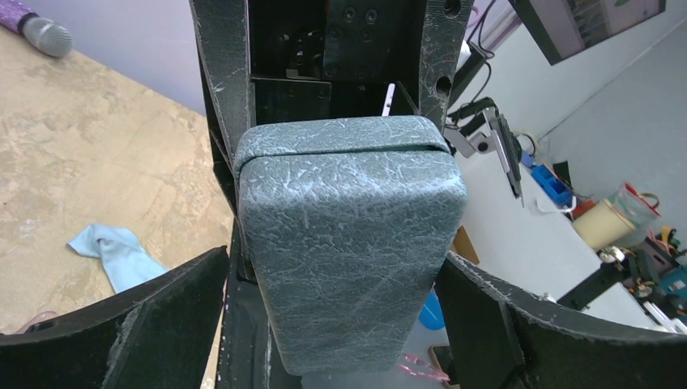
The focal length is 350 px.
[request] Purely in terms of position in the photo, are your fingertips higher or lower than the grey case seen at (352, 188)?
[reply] lower
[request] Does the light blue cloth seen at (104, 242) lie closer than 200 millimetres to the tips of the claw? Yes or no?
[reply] no
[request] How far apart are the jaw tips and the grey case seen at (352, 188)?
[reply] roughly 6.6 centimetres
